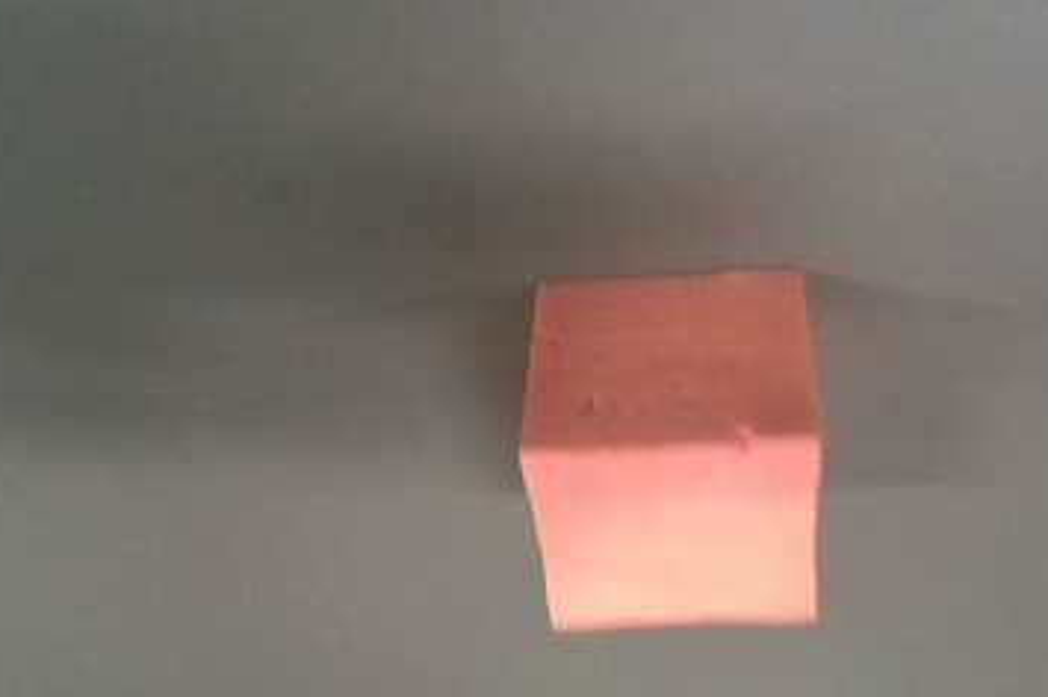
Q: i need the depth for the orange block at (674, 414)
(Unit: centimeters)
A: Approximately 23.6cm.
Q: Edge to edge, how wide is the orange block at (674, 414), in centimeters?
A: About 6.0cm across.
